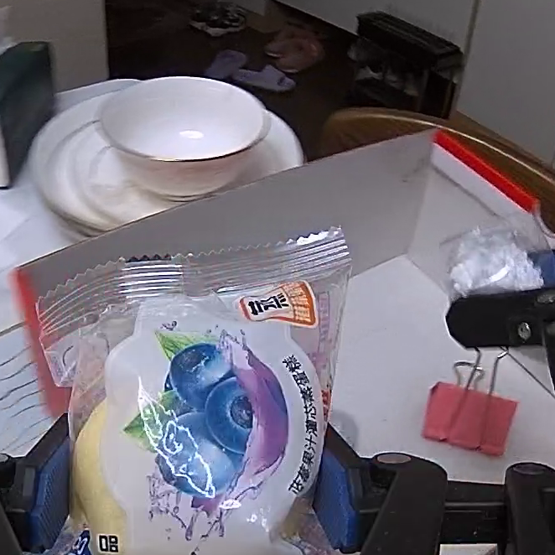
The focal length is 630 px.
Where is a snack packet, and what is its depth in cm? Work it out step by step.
Position in the image: (196, 368)
Endpoints: (70, 421), (326, 418)
Span in pixels = √((326 − 70)² + (421 − 418)²) = 256 px
Physical span ≈ 5.3 cm
Distance = focal length × physical span / span in pixels = 630 × 5.3 / 256 = 13.0 cm
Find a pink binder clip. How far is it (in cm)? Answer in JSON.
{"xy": [466, 417], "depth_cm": 32.7}
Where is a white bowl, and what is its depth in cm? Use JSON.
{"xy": [182, 133], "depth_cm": 45.3}
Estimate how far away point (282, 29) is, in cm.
252.9
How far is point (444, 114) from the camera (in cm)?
199.6
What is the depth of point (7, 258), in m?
0.446
